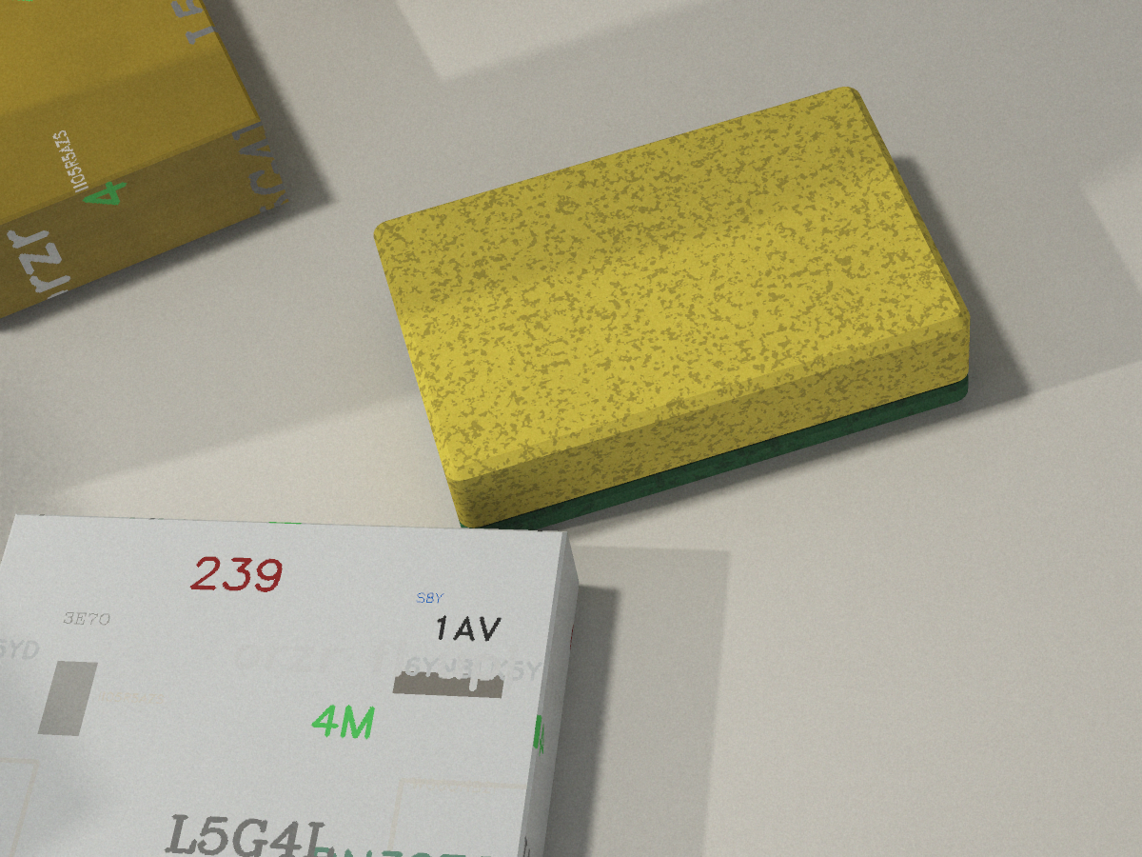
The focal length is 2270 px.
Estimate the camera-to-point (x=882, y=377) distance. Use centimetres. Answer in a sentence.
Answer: In camera coordinates, point (x=882, y=377) has a depth of 45.8 centimeters.
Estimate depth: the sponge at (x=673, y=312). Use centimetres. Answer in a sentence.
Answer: The depth of the sponge at (x=673, y=312) is 46.1 centimeters.
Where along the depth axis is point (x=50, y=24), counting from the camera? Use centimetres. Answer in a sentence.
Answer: The range from the camera to point (x=50, y=24) is 52.8 centimeters.
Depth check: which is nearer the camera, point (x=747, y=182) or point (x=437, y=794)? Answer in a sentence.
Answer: Between point (x=747, y=182) and point (x=437, y=794), the lens is nearest to point (x=437, y=794).
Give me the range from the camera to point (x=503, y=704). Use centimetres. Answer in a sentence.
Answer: Point (x=503, y=704) sits 42.2 centimeters from the camera.
